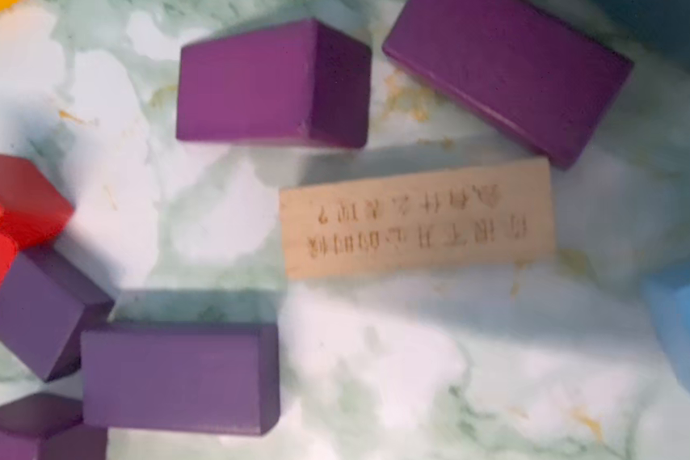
How long is the purple brick at <485, 48> in actual size?
a) 39 mm
b) 88 mm
c) 59 mm
d) 132 mm
Answer: c
